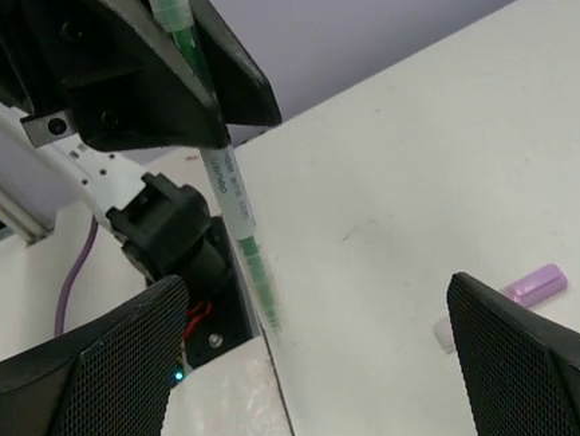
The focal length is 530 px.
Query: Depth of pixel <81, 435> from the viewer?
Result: About 8.6 cm.
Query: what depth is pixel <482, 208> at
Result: 52.2 cm.
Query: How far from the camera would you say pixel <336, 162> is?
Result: Approximately 66.0 cm.
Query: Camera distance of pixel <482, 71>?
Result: It's 66.3 cm away.
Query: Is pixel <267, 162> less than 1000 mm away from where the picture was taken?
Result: Yes
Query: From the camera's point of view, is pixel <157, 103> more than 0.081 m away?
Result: Yes
